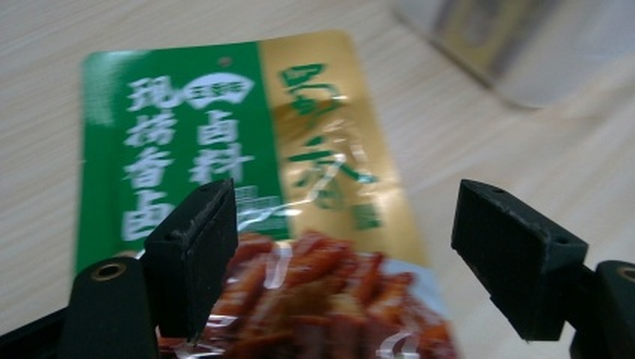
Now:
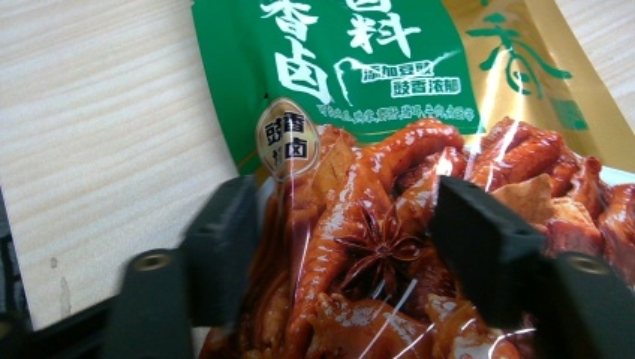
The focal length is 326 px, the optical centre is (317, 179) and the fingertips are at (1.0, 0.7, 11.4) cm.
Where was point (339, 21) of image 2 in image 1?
[188, 159]
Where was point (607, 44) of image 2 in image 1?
[416, 143]
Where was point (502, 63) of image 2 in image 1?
[314, 182]
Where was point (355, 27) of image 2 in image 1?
[195, 165]
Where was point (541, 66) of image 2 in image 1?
[350, 177]
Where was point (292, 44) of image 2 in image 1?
[141, 196]
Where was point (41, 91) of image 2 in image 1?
out of view
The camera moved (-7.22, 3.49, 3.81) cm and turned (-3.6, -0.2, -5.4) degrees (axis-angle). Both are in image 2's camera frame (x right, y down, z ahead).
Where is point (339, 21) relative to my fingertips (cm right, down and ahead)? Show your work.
Match in image 1: (188, 159)
Lens distortion: small
Without the rotation = (188, 159) rotated by (3.6, 0.2, 5.4) degrees = (192, 126)
Disparity in x = 192 - 339 = -147 px
Pixels from centre = 192 - 317 = -125 px
Depth = (focal length * move right - pixels from centre * move ahead) / disparity = (326 * (-7.22) - (-125) * 3.81) / (-147) = (-2353.72 - (-476.25)) / (-147) = -1877.47 / (-147) = 12.8 cm
Right of the camera = (x - centre x) * depth / focal length = (339 - 317) * 12.8 / 326 = 0.9 cm
Down from the camera = (y - centre y) * depth / focal length = (21 - 179) * 12.8 / 326 = -6.2 cm
From the fingertips = (right, down, depth) - fingertips = (0.9, -6.2, 12.8) - (1.0, 0.7, 11.4) = (-0.1, -6.9, 1.4) cm
Is that point where the fingertips would close? no
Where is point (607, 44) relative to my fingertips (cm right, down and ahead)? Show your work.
Match in image 1: (416, 143)
Lens distortion: small
Without the rotation = (416, 143) rotated by (3.6, 0.2, 5.4) degrees = (422, 132)
Disparity in x = 422 - 607 = -185 px
Pixels from centre = 422 - 317 = 105 px
Depth = (focal length * move right - pixels from centre * move ahead) / disparity = (326 * (-7.22) - 105 * 3.81) / (-185) = (-2353.72 - 400.05) / (-185) = -2753.77 / (-185) = 14.9 cm
Right of the camera = (x - centre x) * depth / focal length = (607 - 317) * 14.9 / 326 = 13.3 cm
Down from the camera = (y - centre y) * depth / focal length = (44 - 179) * 14.9 / 326 = -6.2 cm
From the fingertips = (right, down, depth) - fingertips = (13.3, -6.2, 14.9) - (1.0, 0.7, 11.4) = (12.3, -6.9, 3.5) cm
Is that point where the fingertips would close? no
